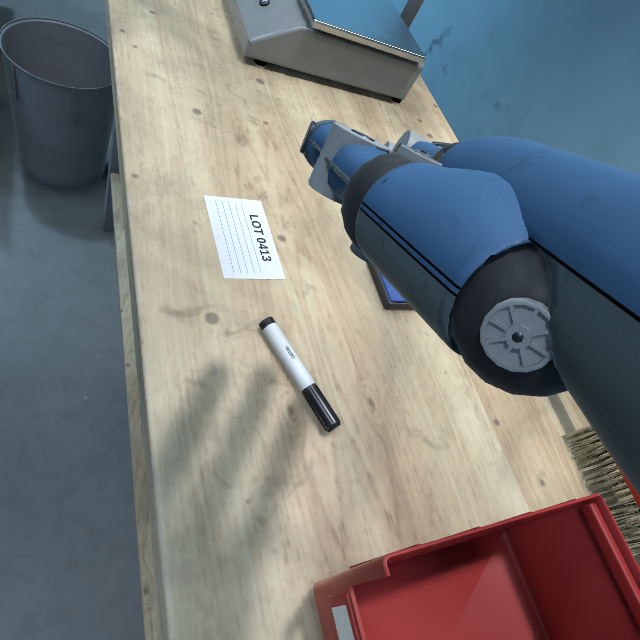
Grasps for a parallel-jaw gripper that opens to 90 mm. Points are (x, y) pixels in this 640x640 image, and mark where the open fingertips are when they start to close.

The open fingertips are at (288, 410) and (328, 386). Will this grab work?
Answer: Yes

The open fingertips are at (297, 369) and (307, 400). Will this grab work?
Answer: No

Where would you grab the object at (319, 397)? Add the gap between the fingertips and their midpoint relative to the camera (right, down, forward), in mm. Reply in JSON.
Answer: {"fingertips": [[281, 381], [309, 369]], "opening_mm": 37, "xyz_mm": [-25, 58, 499]}

